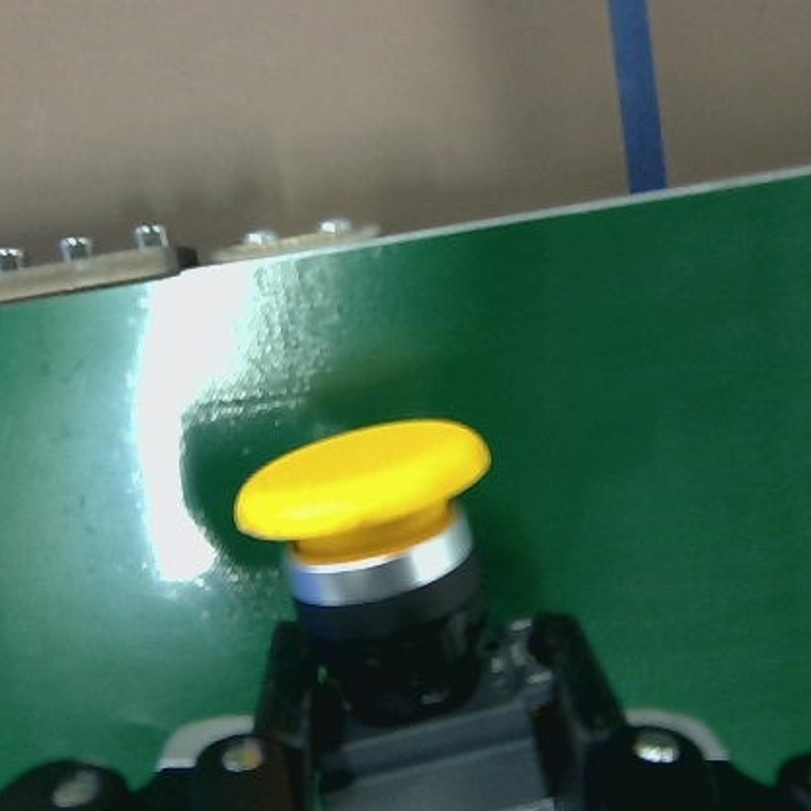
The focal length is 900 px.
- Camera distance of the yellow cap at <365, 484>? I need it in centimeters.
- 14 cm
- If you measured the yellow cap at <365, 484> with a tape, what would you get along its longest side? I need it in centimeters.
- 4 cm
